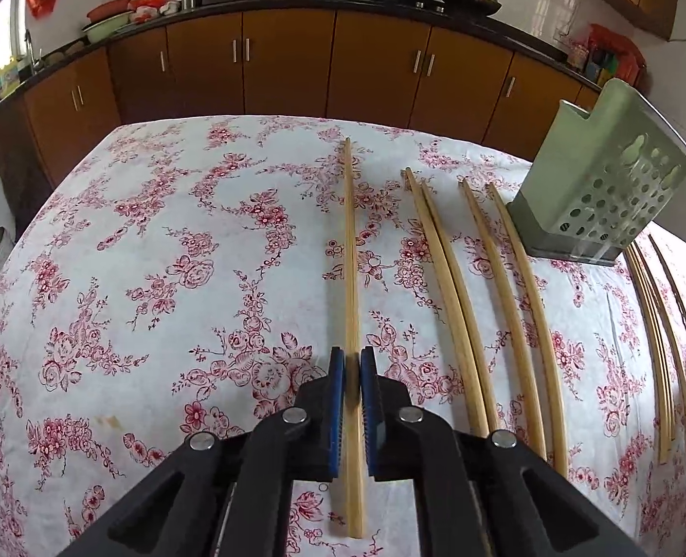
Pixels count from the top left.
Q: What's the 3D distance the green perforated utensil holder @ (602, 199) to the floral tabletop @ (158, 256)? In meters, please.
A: 0.278 m
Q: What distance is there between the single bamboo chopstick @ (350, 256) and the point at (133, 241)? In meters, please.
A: 0.136 m
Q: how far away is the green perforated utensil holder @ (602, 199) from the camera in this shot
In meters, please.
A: 0.137 m
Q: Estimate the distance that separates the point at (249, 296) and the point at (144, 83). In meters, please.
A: 1.531 m
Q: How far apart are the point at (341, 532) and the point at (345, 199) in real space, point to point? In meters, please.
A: 0.181 m
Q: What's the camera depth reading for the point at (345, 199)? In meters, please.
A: 0.189 m
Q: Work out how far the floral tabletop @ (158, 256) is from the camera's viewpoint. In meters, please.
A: 0.149 m
